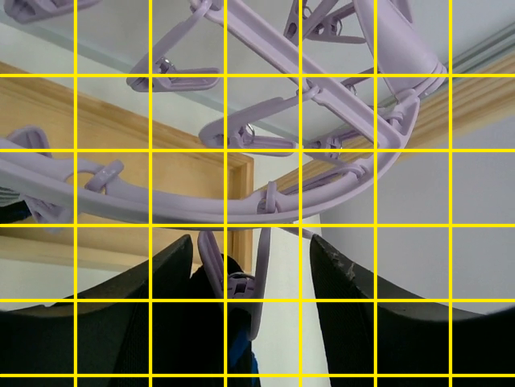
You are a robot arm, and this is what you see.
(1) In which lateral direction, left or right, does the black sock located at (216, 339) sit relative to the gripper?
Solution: Left.
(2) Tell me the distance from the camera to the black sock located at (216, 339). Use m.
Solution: Approximately 0.148 m.
